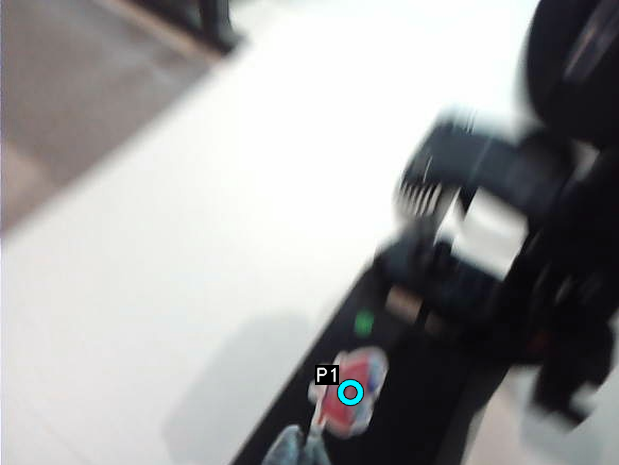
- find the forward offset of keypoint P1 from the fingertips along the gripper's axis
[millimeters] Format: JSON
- {"estimate_mm": 117}
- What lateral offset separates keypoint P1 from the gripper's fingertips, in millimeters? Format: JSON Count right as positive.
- {"right_mm": 9}
